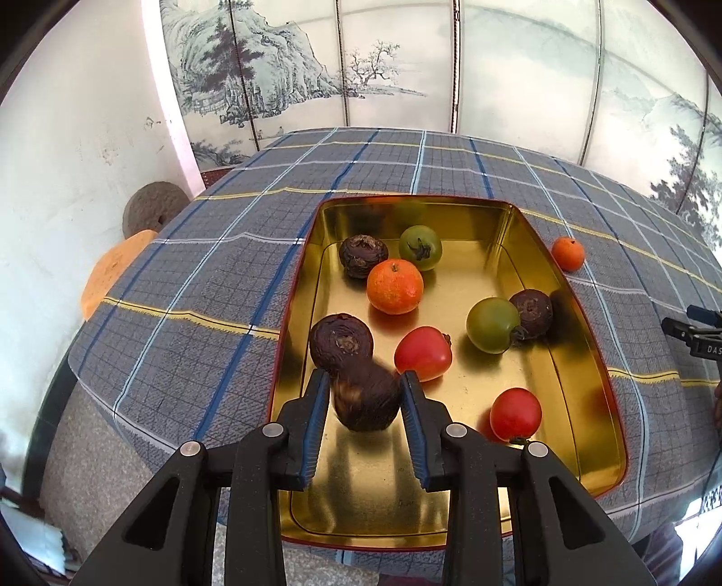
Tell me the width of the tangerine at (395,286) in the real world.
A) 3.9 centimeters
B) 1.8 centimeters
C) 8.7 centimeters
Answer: A
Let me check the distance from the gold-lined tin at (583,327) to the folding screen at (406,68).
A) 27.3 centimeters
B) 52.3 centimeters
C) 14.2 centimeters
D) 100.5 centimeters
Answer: D
